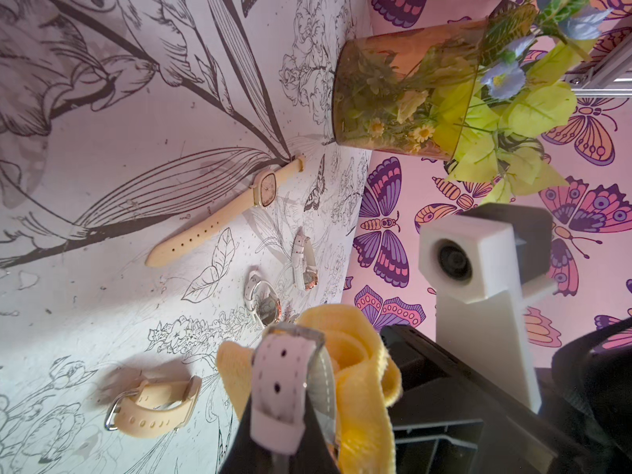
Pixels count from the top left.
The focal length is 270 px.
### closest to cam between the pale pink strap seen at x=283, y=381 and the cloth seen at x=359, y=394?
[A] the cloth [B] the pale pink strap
B

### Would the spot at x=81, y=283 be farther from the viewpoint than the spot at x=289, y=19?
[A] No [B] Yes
A

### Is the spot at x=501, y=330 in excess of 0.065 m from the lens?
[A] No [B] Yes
B

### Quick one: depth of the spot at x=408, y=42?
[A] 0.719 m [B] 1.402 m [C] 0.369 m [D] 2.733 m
C

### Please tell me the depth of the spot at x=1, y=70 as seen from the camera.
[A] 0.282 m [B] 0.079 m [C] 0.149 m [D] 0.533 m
B

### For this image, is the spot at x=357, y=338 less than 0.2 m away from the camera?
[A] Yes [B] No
A

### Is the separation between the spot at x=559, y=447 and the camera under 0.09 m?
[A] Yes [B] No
B

